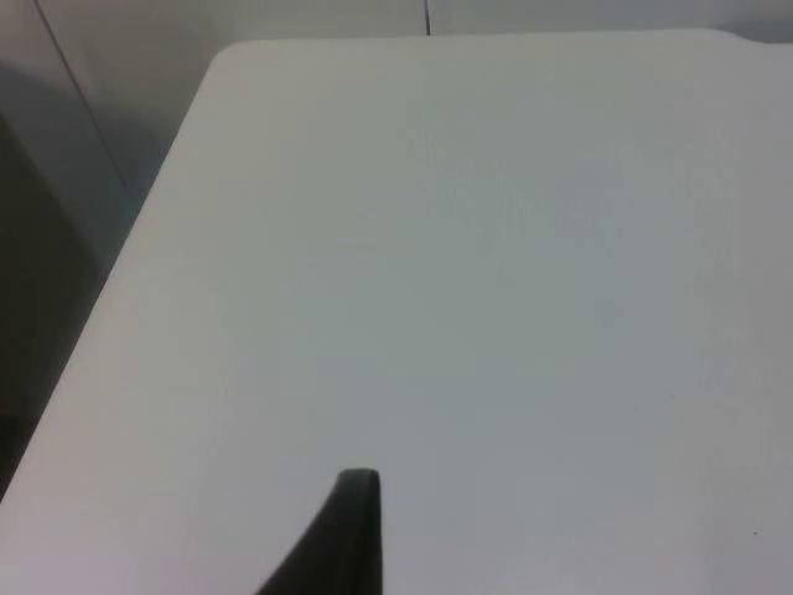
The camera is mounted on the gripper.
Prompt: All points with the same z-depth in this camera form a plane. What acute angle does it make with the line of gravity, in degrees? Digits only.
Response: 48

